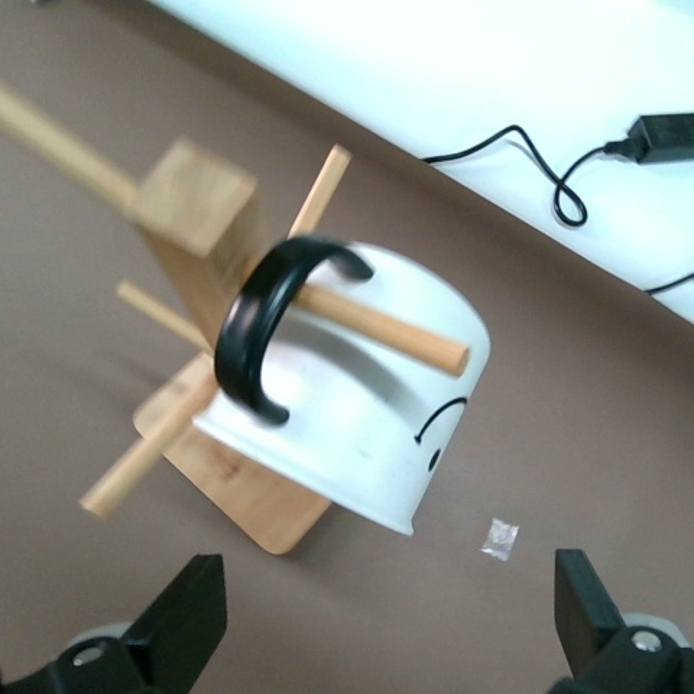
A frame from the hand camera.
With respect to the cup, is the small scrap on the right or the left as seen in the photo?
right

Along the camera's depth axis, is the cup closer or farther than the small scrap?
closer

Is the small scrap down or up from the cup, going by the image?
down

